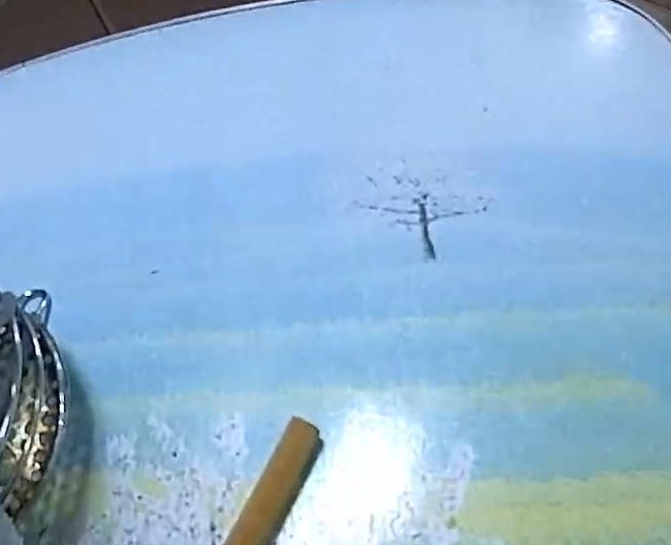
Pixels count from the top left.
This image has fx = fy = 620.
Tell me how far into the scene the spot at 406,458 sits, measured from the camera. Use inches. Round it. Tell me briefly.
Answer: Estimated at 5 in.
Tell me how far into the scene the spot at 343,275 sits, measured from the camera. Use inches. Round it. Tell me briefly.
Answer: Estimated at 6 in.
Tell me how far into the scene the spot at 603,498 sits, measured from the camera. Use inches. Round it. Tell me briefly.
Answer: Estimated at 5 in.
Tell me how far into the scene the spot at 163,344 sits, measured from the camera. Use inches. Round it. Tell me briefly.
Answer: Estimated at 6 in.
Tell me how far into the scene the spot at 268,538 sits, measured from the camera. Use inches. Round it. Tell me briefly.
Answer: Estimated at 5 in.
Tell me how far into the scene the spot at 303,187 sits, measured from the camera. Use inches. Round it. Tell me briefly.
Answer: Estimated at 7 in.
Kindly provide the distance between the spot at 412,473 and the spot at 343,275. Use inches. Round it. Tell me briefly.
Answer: ~2 in
